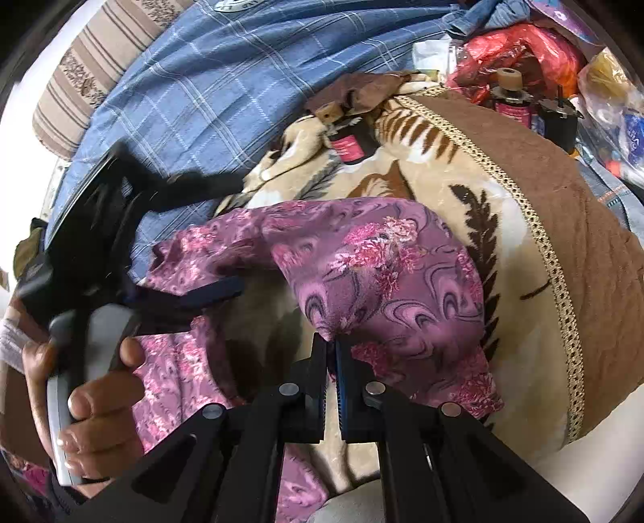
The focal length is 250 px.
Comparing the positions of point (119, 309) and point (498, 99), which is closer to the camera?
point (119, 309)

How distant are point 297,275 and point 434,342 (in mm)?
90

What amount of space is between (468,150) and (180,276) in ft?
1.54

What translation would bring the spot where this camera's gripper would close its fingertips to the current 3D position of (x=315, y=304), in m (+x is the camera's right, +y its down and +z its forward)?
(-0.007, -0.021, 0.003)

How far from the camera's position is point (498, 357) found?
139 millimetres

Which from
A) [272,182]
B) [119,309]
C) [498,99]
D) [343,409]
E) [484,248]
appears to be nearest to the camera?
[343,409]

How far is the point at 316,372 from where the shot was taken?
8.7cm

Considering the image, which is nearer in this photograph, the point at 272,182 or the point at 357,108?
the point at 357,108

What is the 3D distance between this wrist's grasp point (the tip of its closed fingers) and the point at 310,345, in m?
0.09

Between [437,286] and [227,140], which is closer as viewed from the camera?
[437,286]

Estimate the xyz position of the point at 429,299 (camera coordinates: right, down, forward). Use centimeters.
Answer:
(6.0, 1.4, 13.4)

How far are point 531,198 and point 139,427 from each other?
1.859 feet

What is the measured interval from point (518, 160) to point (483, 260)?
4.55 inches

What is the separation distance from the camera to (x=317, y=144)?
0.33m

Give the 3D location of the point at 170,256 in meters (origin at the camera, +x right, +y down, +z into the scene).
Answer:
(-0.303, -0.037, 0.415)

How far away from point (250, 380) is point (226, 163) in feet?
1.18

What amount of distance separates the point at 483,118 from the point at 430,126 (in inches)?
2.53

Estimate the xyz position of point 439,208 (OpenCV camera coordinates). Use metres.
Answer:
(0.103, -0.060, 0.203)

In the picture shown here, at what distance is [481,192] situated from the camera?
180 mm

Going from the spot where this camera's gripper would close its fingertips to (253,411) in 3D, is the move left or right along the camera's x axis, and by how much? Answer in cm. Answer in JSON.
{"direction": "left", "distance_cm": 2.3}

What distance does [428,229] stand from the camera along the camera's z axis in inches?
6.38

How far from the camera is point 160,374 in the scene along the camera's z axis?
0.901ft

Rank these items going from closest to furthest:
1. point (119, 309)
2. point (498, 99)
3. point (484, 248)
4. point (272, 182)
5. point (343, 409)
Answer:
point (343, 409), point (119, 309), point (484, 248), point (498, 99), point (272, 182)

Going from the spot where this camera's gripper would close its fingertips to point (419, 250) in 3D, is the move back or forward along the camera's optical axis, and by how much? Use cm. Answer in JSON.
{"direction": "forward", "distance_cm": 2.4}

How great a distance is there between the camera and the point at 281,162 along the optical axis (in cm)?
34.9

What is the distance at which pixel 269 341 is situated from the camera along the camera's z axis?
0.772 feet

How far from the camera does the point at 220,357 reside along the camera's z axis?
187 mm
